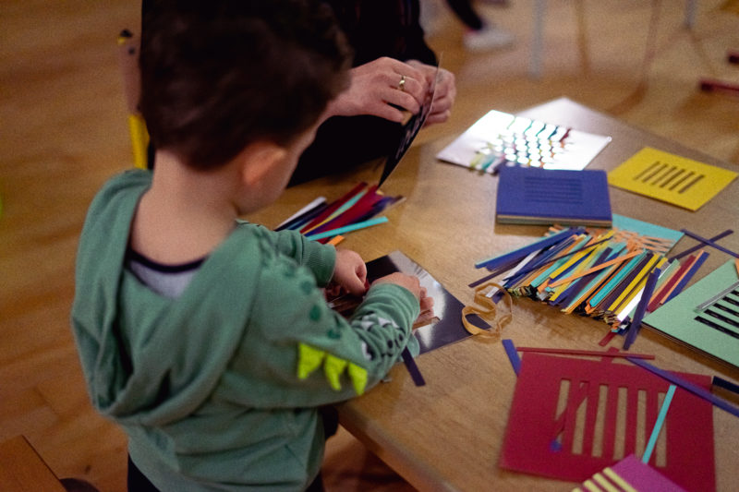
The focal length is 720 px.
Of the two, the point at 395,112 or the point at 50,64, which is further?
the point at 50,64

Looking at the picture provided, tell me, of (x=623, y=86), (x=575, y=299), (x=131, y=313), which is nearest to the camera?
(x=131, y=313)

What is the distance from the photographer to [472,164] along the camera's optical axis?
54.7 inches

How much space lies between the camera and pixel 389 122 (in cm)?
159

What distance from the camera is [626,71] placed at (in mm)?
3516

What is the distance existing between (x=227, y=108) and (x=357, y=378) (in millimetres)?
331

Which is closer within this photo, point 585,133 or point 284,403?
point 284,403

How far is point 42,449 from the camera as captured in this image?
1.76m

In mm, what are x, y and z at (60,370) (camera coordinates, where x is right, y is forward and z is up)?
(-847, 1960, -342)

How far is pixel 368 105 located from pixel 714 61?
295 centimetres

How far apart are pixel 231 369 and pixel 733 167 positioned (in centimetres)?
105

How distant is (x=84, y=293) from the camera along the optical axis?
0.81m

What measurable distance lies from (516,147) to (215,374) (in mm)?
887

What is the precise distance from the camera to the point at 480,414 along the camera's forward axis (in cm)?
86

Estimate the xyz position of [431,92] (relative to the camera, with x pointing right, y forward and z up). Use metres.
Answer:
(0.11, 1.31, 0.28)

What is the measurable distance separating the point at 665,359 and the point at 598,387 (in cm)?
11

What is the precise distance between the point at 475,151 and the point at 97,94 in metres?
2.64

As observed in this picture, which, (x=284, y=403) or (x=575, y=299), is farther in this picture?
(x=575, y=299)

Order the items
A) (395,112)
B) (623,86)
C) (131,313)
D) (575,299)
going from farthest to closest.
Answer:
(623,86), (395,112), (575,299), (131,313)

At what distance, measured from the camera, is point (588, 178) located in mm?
1286

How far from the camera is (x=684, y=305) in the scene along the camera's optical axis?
39.7 inches

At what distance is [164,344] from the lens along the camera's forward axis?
0.73 metres

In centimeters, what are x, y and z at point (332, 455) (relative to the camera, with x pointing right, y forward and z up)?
(-9, 171, -50)
